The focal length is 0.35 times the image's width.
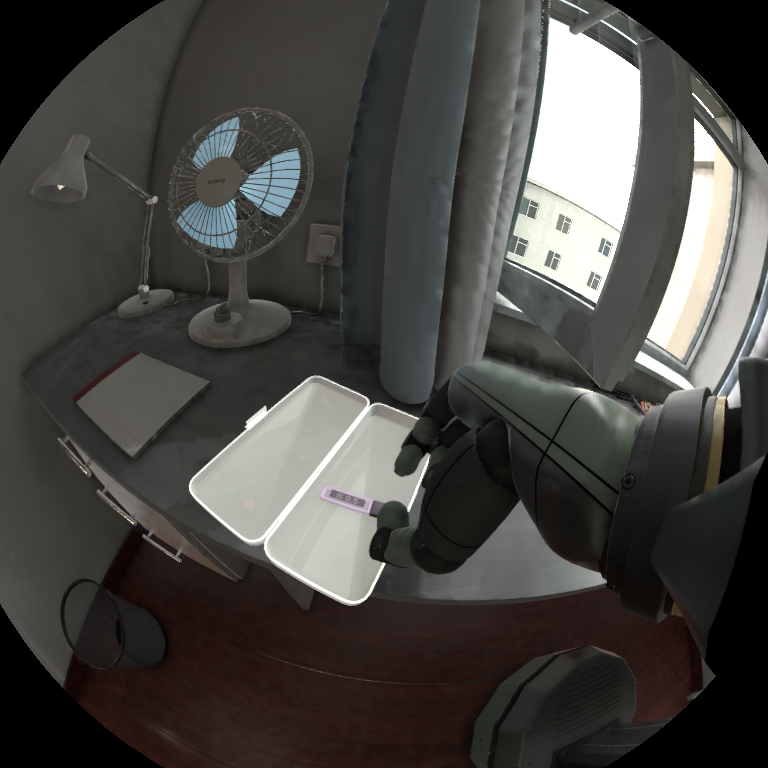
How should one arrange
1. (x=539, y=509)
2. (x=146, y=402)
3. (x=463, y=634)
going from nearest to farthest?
(x=539, y=509), (x=146, y=402), (x=463, y=634)

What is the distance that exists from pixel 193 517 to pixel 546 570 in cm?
32.8

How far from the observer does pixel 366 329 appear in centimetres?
43.0

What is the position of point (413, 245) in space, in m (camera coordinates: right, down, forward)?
(0.030, -0.141, 0.245)

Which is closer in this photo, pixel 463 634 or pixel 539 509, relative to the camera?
pixel 539 509

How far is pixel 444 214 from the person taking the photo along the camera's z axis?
0.765 feet

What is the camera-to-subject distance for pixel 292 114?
0.318 meters

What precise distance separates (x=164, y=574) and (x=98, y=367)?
0.786m

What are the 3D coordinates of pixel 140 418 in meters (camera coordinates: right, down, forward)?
(-0.290, 0.041, 0.222)

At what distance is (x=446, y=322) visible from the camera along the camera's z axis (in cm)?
32.4

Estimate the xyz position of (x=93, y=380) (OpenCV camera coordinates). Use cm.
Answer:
(-45.2, -0.5, 23.6)

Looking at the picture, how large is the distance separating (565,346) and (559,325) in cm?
3.2

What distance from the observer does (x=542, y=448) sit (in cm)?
6.5

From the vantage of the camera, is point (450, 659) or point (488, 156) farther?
point (450, 659)

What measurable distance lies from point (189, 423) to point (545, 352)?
679 mm

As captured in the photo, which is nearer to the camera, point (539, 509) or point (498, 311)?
point (539, 509)

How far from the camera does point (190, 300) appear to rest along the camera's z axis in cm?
52.2

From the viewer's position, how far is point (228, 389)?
12.19 inches

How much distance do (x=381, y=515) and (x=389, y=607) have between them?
83.2 cm

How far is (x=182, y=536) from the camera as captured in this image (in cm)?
36.0

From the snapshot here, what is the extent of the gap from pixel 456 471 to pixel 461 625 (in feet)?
3.229

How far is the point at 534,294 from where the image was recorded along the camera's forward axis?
0.338 meters

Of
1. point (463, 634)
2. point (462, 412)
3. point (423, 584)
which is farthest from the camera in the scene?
point (463, 634)
